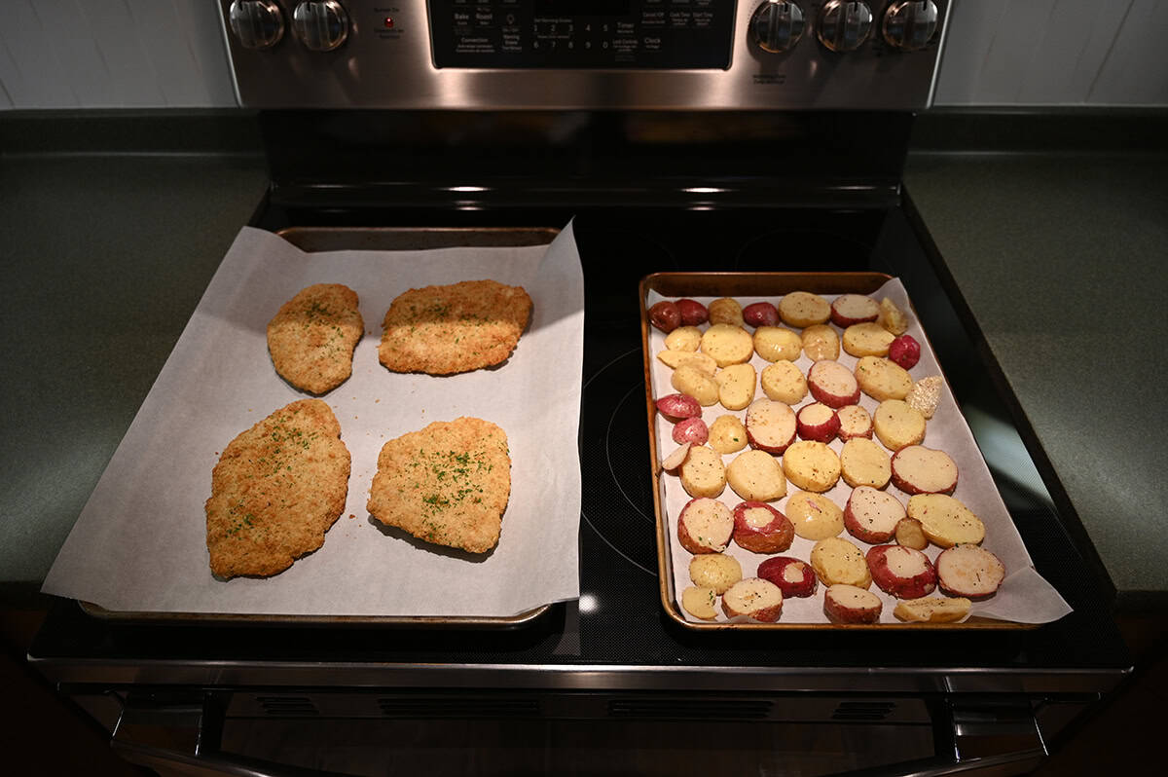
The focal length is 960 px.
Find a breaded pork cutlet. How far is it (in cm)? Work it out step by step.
Location: (276, 491)
Opposite edges: (223, 577), (328, 407)
Apparent size = sqrt((328 - 223)^2 + (577 - 407)^2) = 200 px
True size ≈ 15.2 cm
Depth = focal length * true size / apparent size = 960 * 15.2 / 200 = 73.0 cm
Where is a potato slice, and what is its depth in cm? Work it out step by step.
Location: (946, 520)
Opposite edges: (909, 501), (983, 538)
Apparent size = sqrt((983 - 909)^2 + (538 - 501)^2) = 83 px
True size ≈ 5.9 cm
Depth = focal length * true size / apparent size = 960 * 5.9 / 83 = 68.2 cm
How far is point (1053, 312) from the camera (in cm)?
81.2
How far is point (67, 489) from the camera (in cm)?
68.7
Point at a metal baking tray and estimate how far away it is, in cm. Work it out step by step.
Location: (362, 244)
Opposite edges: (288, 623), (436, 227)
Apparent size = sqrt((436 - 288)^2 + (623 - 227)^2) = 423 px
True size ≈ 40.9 cm
Depth = focal length * true size / apparent size = 960 * 40.9 / 423 = 92.8 cm
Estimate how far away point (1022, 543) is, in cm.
64.8
